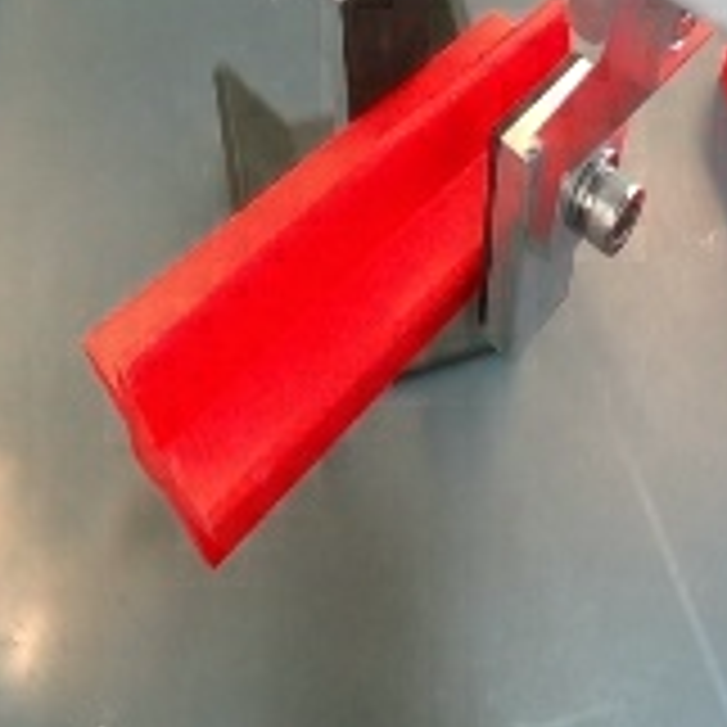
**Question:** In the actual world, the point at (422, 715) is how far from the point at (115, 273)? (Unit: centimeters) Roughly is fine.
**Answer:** ~19 centimeters

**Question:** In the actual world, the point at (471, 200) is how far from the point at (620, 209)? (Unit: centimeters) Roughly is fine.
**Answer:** ~3 centimeters

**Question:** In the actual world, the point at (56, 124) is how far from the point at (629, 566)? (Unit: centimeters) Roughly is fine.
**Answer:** ~30 centimeters

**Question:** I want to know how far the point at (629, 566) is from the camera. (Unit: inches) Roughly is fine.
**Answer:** ~9 inches

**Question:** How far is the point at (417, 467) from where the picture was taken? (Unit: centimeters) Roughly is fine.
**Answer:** ~26 centimeters

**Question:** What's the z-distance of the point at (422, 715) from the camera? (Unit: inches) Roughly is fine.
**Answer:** ~9 inches

